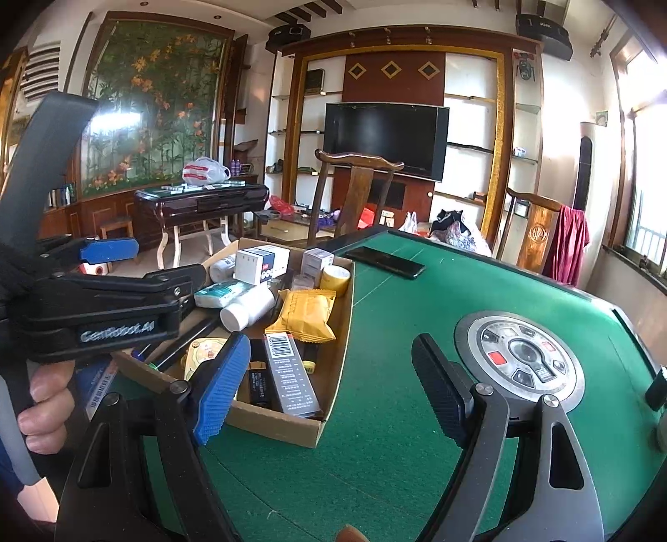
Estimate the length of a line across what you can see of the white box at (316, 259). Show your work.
Physical size ≈ 4.5 cm
Opposite edges: (306, 275), (323, 250)
Apparent size = √((323 − 306)² + (275 − 250)²) = 30 px
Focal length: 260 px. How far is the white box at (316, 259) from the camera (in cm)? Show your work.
Distance from the camera = focal length × physical size ÷ apparent size = 260 × 4.5 ÷ 30 = 39.0 cm
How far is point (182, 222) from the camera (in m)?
1.39
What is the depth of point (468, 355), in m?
0.27
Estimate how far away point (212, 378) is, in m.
0.08
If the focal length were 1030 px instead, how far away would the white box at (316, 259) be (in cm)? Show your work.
Distance from the camera = focal length × physical size ÷ apparent size = 1030 × 4.5 ÷ 30 = 154.5 cm
